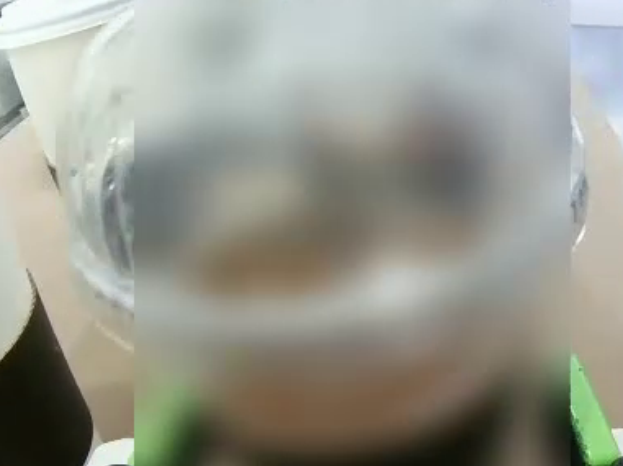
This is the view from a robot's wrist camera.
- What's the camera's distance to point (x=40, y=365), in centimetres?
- It's 17cm away.
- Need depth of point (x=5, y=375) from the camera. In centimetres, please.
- I'd say 15cm.
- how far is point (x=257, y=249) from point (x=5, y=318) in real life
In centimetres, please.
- roughly 11cm
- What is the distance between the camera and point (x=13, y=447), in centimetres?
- 16cm from the camera.
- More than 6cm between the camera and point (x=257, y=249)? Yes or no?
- Yes.
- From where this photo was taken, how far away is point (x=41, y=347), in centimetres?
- 17cm or so.
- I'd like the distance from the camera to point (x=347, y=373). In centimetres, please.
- Its depth is about 9cm.
